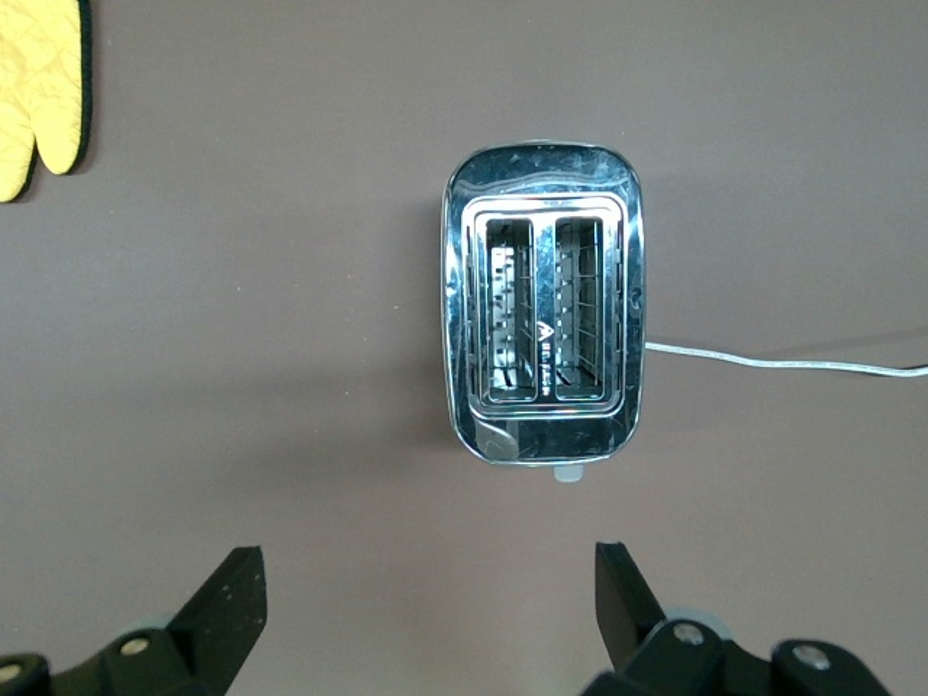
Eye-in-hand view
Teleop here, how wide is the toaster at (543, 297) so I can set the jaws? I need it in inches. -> ~6.1 in
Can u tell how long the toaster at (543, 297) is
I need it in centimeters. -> ~24.8 cm
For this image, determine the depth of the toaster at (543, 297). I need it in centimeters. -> ~43.5 cm
